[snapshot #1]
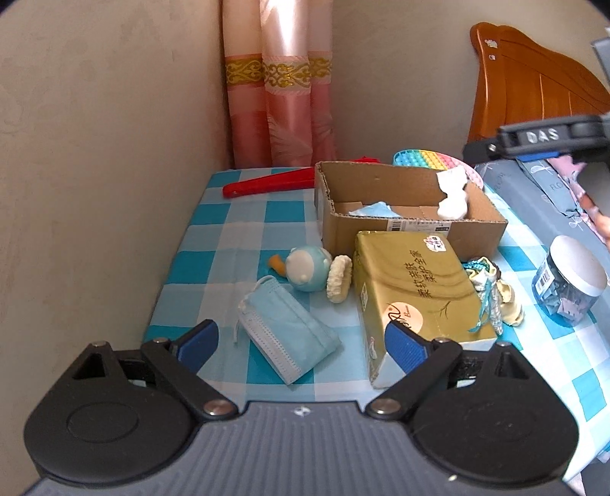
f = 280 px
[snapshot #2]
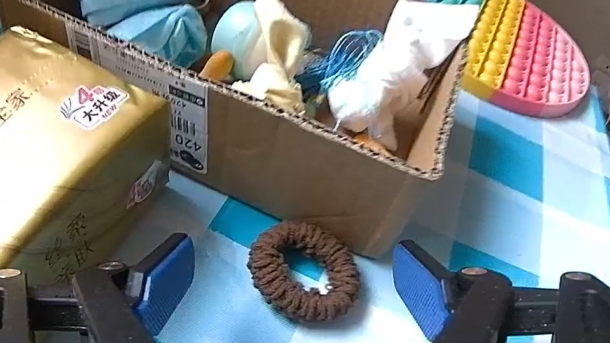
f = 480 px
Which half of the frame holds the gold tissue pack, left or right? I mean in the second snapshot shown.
left
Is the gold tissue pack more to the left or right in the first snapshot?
right
